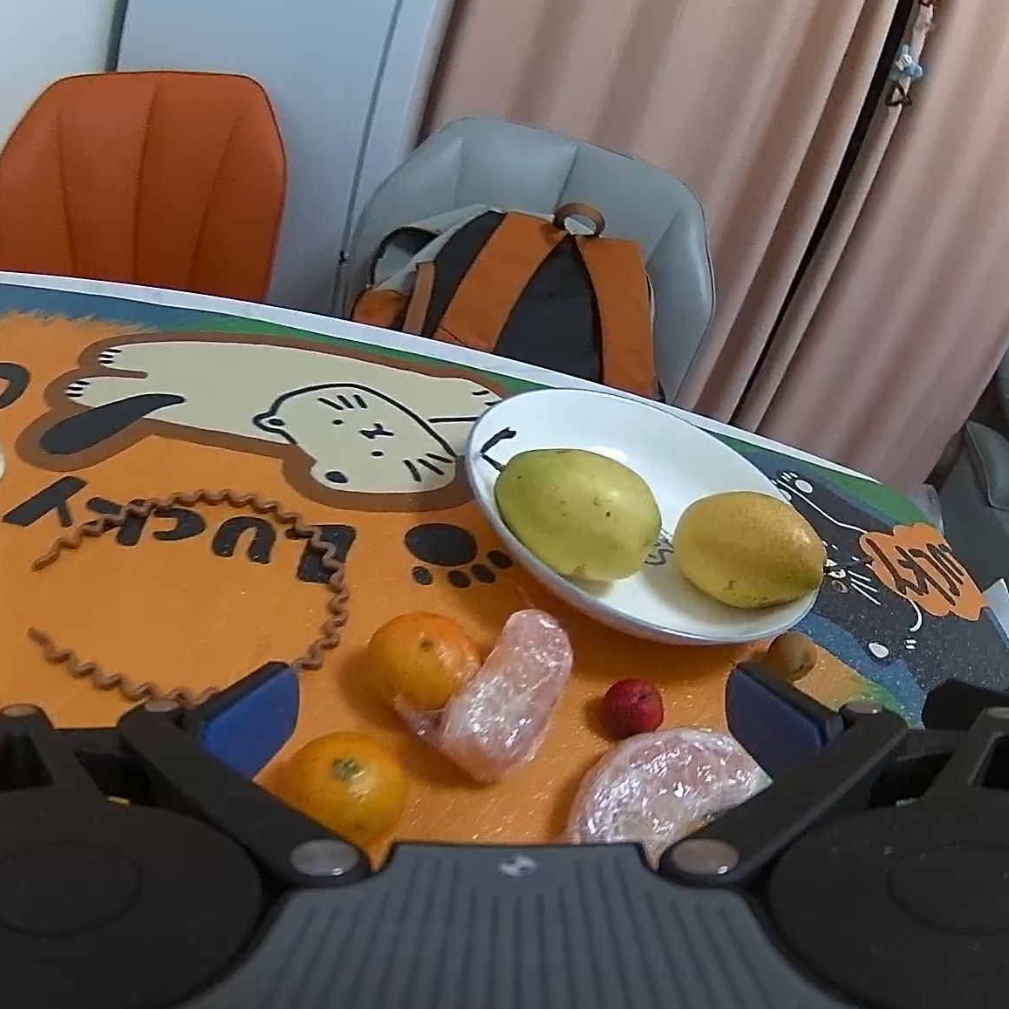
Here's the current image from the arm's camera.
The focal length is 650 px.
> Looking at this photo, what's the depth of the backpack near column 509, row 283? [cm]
Maybe 71.5 centimetres.
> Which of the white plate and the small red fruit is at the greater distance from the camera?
The white plate is farther.
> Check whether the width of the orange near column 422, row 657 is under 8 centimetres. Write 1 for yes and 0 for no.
1
